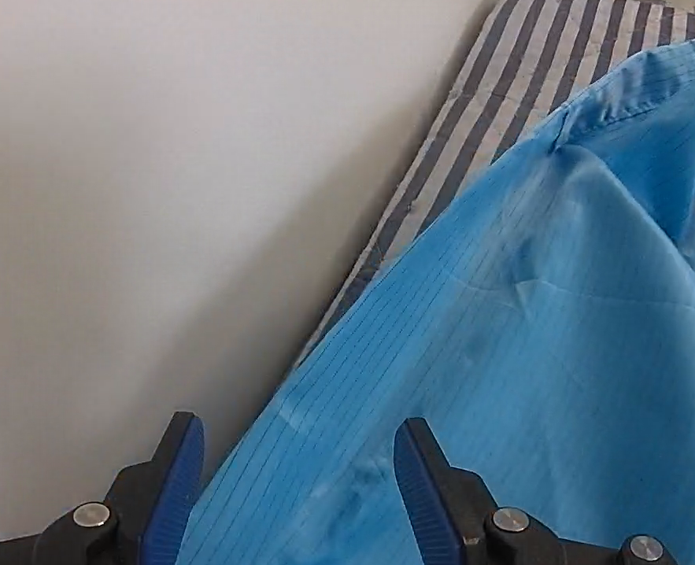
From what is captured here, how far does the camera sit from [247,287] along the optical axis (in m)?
0.299

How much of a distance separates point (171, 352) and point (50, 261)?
0.316 ft

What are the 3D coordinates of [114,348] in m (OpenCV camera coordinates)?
(-0.124, 0.035, 0.235)

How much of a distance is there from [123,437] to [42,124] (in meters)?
0.183

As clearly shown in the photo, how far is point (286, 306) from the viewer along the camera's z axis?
0.316 m

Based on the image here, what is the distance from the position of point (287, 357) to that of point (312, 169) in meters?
0.122

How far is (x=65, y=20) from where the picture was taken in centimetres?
16.1

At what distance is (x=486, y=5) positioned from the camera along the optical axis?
1.264 feet

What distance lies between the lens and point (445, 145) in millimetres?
295

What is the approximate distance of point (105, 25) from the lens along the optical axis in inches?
6.95

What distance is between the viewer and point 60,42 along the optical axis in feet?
0.536

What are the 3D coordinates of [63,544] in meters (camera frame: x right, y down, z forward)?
(-0.046, 0.044, 0.061)

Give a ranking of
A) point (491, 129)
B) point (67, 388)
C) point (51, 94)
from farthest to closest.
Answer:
1. point (491, 129)
2. point (67, 388)
3. point (51, 94)

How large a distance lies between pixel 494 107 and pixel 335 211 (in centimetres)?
13.1

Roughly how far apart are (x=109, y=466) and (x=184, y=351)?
8.7cm

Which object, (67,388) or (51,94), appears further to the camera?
(67,388)

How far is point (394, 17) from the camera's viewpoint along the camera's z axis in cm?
32.6

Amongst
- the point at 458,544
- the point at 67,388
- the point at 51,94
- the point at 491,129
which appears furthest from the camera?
the point at 491,129

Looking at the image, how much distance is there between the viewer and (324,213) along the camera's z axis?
1.076 ft

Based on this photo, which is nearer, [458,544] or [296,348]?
[458,544]

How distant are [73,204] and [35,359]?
79mm

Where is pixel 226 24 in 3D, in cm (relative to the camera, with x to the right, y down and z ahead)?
(-6.1, -13.9, 22.7)

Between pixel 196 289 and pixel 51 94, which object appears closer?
pixel 51 94
